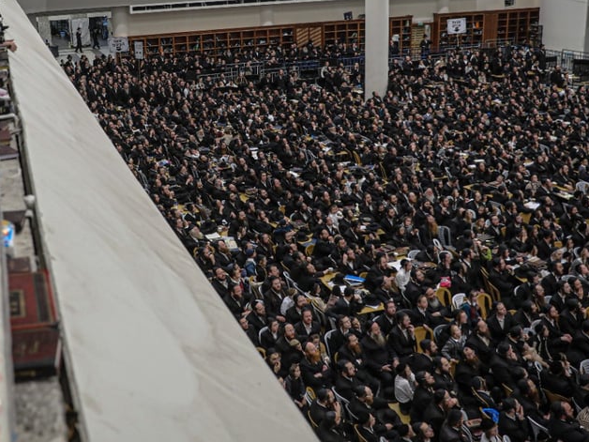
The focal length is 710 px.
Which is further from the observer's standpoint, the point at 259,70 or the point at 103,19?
the point at 103,19

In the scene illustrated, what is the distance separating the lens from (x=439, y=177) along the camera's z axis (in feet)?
44.0

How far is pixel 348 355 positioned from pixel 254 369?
5.03 m

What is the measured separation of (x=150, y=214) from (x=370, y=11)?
56.4ft

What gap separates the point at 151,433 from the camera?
200 cm

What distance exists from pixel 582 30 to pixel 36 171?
28.0 m

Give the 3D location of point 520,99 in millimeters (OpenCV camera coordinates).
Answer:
(5814, -3197, 19072)

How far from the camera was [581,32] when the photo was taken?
27.6 metres

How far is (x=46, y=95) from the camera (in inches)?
220

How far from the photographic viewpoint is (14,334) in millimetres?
1770

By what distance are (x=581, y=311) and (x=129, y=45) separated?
20.5 meters

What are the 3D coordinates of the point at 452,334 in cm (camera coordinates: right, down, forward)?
(173, 124, 825)

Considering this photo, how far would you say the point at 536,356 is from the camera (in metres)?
8.25

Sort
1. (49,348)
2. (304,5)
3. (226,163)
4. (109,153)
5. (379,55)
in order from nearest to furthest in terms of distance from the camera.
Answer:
1. (49,348)
2. (109,153)
3. (226,163)
4. (379,55)
5. (304,5)

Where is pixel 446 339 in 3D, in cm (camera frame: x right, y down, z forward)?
(168, 130, 829)

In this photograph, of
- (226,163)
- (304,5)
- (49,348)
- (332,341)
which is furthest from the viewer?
(304,5)

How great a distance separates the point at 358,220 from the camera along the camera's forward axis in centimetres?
1194

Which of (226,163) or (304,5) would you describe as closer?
(226,163)

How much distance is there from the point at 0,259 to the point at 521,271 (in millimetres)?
9387

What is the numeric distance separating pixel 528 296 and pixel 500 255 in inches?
41.2

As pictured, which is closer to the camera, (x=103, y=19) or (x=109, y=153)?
(x=109, y=153)

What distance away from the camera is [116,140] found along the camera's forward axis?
14873 millimetres

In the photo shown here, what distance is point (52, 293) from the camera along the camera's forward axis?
6.73 ft
